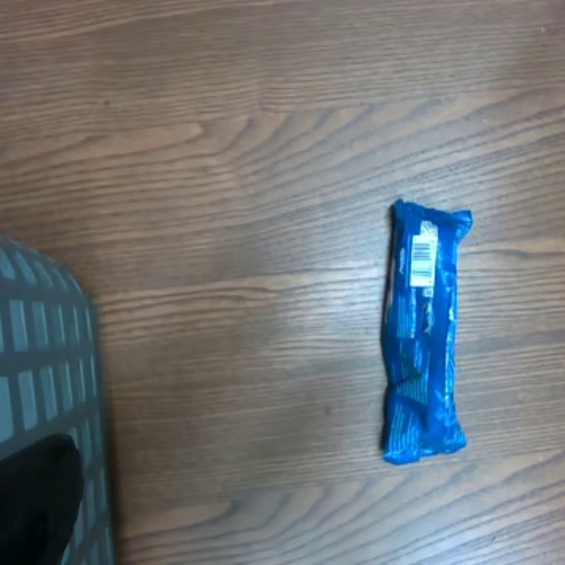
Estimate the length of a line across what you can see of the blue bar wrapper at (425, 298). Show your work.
Physical size ≈ 18.2 cm
Edge pixels: (421, 458), (428, 208)
Size in pixels = √((428 - 421)² + (458 - 208)²) = 250 px
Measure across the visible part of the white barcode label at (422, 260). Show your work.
Physical size ≈ 4.0 cm
Edge pixels: (421, 285), (425, 231)
Size in pixels = √((425 - 421)² + (285 - 231)²) = 54 px
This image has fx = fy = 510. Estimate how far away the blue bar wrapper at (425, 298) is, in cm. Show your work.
Depth = focal length × physical size / size in pixels = 510 × 18.2 / 250 = 37.1 cm
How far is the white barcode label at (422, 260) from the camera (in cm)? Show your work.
Depth = focal length × physical size / size in pixels = 510 × 4.0 / 54 = 37.8 cm
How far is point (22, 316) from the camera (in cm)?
24.7
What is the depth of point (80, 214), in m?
0.383
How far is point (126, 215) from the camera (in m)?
0.385
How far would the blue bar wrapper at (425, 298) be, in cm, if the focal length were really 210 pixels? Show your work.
Depth = focal length × physical size / size in pixels = 210 × 18.2 / 250 = 15.3 cm
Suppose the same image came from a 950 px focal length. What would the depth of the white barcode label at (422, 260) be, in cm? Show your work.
Depth = focal length × physical size / size in pixels = 950 × 4.0 / 54 = 70.4 cm
